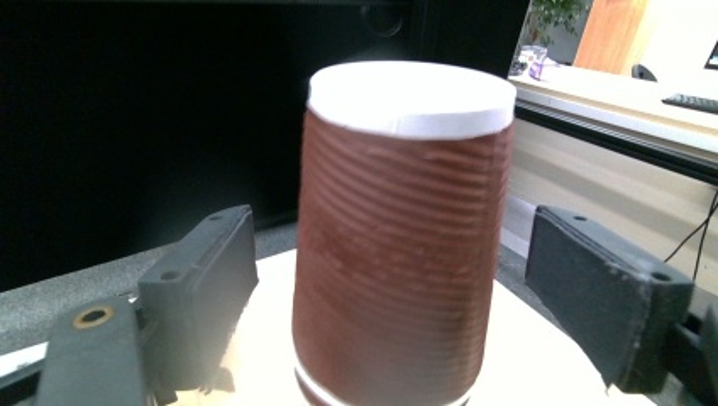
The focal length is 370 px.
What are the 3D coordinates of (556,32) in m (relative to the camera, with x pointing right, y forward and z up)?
(2.114, 3.902, 1.812)

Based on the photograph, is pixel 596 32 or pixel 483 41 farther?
pixel 596 32

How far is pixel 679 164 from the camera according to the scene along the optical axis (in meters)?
0.839

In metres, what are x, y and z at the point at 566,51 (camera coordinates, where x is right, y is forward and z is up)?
(2.267, 3.982, 1.646)

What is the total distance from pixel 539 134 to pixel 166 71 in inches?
54.09

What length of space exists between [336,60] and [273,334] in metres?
1.070

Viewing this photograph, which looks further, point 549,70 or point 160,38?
point 549,70

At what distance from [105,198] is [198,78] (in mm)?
460

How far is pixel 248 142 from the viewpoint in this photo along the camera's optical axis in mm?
1270

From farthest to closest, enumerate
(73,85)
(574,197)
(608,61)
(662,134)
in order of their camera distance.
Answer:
(608,61) > (574,197) > (662,134) > (73,85)

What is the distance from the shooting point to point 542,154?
151.5 centimetres

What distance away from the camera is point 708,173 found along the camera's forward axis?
0.800 meters

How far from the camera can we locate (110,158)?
1067mm

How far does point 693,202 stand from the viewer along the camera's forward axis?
1135 millimetres

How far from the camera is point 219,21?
3.511 feet

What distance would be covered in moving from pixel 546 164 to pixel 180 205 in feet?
4.633

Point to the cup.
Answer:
(398,246)

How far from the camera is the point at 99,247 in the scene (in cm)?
115.2
